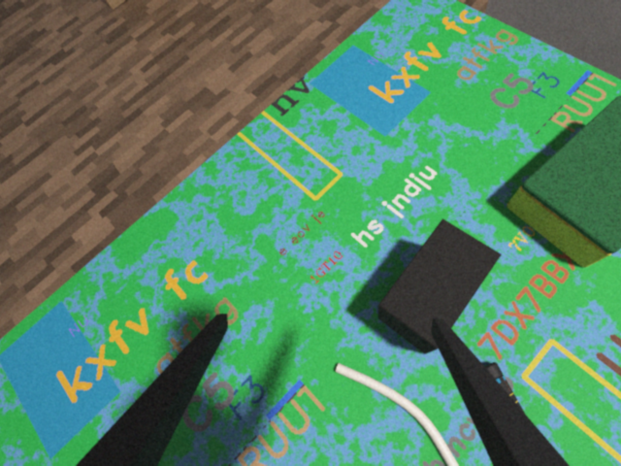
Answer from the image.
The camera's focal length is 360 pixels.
Q: I want to know how far the sponge at pixel [608, 181] is from the box at pixel [437, 284]. (Unit: centimeters) No need to be exact.
A: 15
Q: What's the distance from my viewpoint to the box at pixel [437, 284], in centimeters? No need to be exact.
A: 22
Q: Could you figure out which of the spot at pixel [238, 145] and the sponge at pixel [608, 181] is farther away?
A: spot at pixel [238, 145]
Q: In this picture, how far from the camera is the spot at pixel [355, 180], in centimeters? No need to be exact.
A: 33
Q: Give me the depth of the spot at pixel [344, 462]. (Unit: centimeters) No need to be exact.
A: 25
Q: Depth order question: does the spot at pixel [302, 254] come after the spot at pixel [122, 146] going away from the camera?
A: No
Q: If you measured straight from the spot at pixel [302, 254] to the spot at pixel [473, 108] with a ruler, what would you get, in centimeters? No need to be exact.
A: 21
Q: What's the camera depth reading for the spot at pixel [288, 4], in centimeters? No need to be exact.
A: 168
